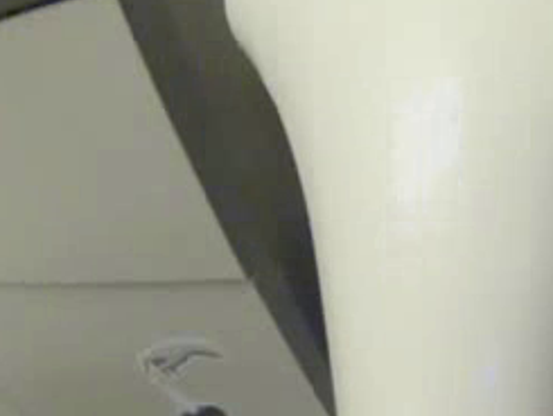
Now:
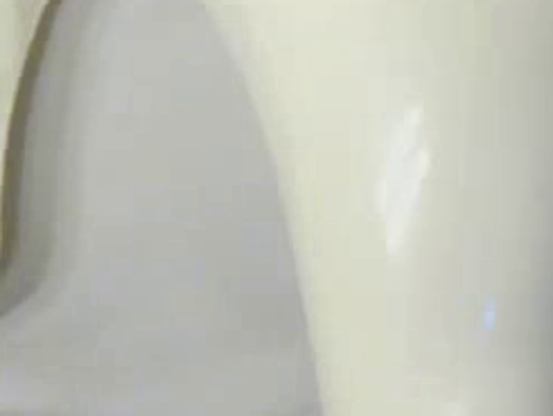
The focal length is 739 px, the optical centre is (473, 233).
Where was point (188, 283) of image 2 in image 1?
out of view
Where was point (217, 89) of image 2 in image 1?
out of view
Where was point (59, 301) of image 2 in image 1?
out of view
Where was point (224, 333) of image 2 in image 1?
out of view
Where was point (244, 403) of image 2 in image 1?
out of view
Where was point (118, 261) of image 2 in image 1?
out of view
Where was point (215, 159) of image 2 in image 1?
out of view
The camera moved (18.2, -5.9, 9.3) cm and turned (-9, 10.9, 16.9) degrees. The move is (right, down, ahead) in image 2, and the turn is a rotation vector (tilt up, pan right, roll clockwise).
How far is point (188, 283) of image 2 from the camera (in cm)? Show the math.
Match in image 1: out of view, so can't triangulate
Depth by eye ≈ 25.5 cm
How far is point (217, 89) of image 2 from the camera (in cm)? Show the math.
Match in image 1: out of view, so can't triangulate
Depth by eye ≈ 21.0 cm
